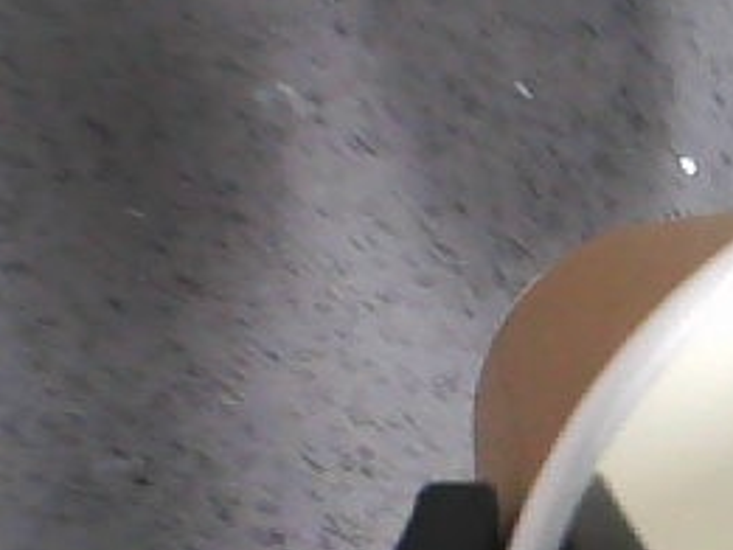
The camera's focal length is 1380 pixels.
* **true distance the surface at (94, 136) to the surface at (678, 200):** 0.13 m
* **the surface at (714, 399) camera distance:** 0.20 m
* **the surface at (94, 136) camera depth:** 0.30 m
* **farther one between the surface at (565, 340) and the surface at (669, 197):** the surface at (669, 197)
* **the surface at (678, 200) camera range:** 0.31 m
